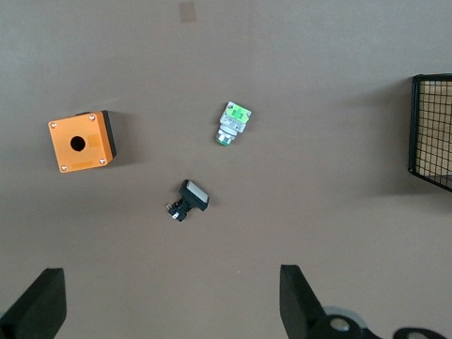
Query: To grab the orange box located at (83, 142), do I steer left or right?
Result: left
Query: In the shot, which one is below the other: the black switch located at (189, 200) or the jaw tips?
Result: the jaw tips
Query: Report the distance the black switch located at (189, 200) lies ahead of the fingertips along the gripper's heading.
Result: approx. 40.3 centimeters
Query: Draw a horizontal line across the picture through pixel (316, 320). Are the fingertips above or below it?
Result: above
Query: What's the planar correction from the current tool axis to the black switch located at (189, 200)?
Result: 0.3 centimeters left, then 7.2 centimeters down
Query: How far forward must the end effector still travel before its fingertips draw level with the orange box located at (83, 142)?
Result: approx. 36.8 centimeters
